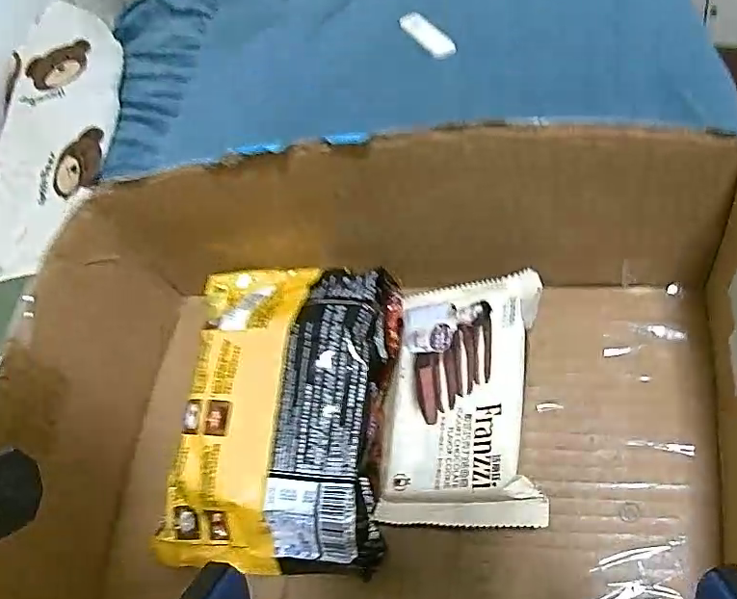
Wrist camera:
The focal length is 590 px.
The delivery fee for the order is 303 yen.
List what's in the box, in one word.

Snacks

How far into the scene is point x=710, y=442, counting from the camera?

Around 9.5 inches.

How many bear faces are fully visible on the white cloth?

Two

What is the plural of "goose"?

Geese

Could you estimate how far the white Franzzi wafer pack at x=463, y=406 is from the camera?

Around 10.9 inches.

What depth does the camera see the black snack pack at x=330, y=414 at?

Around 11.2 inches.

Where along the depth axis is the yellow snack bag at x=223, y=425, counting from the camera?

Around 11.7 inches.

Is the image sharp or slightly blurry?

Slightly blurry

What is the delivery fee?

303 yen

